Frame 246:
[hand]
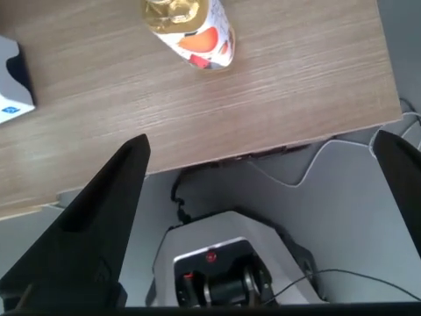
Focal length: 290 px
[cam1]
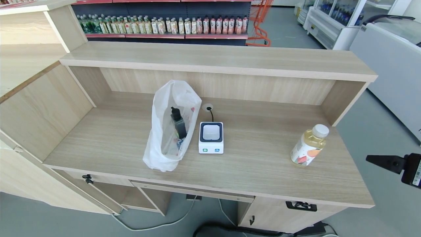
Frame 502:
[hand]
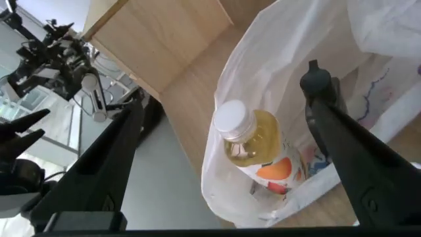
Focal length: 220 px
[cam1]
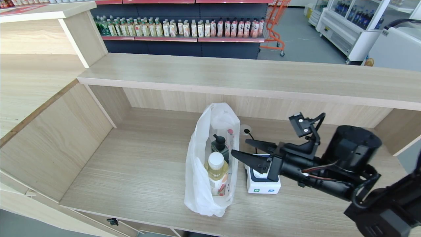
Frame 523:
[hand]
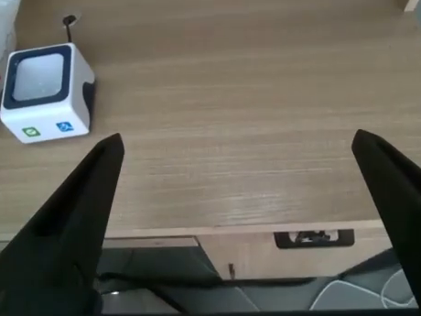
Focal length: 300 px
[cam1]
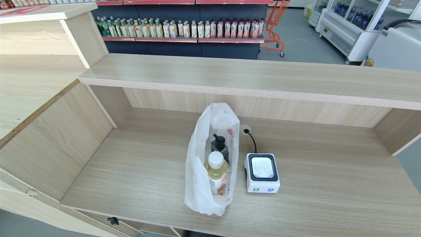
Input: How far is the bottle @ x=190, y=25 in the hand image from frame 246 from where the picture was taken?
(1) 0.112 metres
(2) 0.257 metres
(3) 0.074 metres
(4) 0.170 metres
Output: 2
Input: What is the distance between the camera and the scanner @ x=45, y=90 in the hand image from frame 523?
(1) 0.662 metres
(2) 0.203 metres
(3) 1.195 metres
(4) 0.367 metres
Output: 4
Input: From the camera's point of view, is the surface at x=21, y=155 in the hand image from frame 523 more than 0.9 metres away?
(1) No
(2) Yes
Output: 1
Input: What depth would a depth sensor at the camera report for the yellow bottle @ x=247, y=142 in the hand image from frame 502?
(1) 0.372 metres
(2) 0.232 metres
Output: 2
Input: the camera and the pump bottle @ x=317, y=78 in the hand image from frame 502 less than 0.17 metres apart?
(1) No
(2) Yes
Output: 1
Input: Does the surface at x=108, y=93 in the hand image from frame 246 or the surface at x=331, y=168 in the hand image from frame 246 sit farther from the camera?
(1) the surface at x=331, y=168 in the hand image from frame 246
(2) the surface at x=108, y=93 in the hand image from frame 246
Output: 1
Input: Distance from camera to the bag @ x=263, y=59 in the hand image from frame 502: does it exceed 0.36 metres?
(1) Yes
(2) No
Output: 2
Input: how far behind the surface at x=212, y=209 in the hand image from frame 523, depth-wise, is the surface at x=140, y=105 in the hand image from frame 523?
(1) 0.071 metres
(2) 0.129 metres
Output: 1
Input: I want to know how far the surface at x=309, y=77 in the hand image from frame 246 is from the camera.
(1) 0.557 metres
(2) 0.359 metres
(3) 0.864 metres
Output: 2
